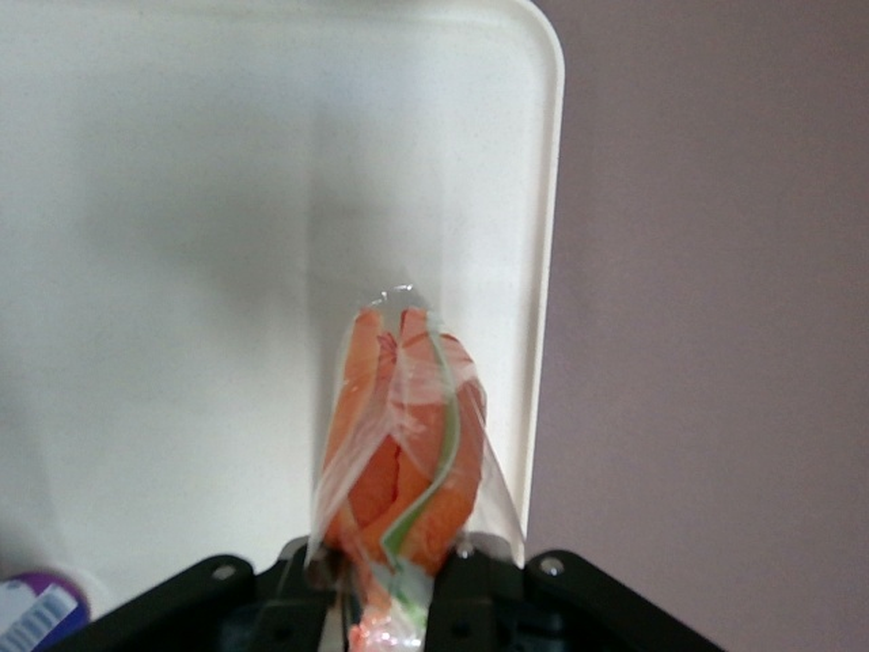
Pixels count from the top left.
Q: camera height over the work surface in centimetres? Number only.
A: 23.9
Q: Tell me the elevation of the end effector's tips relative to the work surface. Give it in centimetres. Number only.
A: 9.5
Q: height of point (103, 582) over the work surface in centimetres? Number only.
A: 0.0
